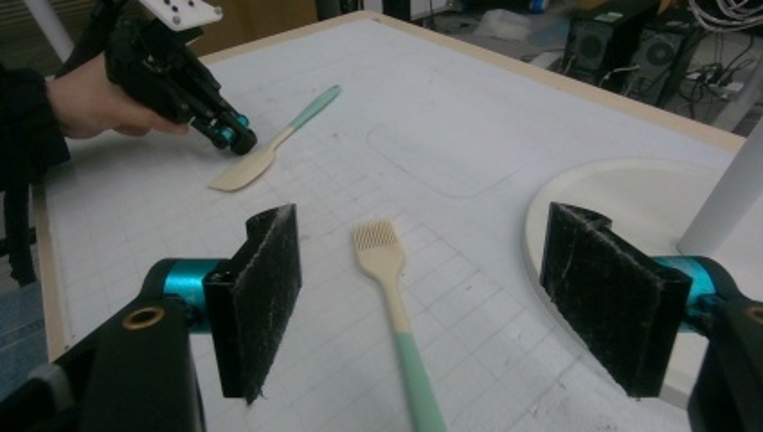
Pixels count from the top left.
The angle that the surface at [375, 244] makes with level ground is 5°.
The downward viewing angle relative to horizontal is 43°.
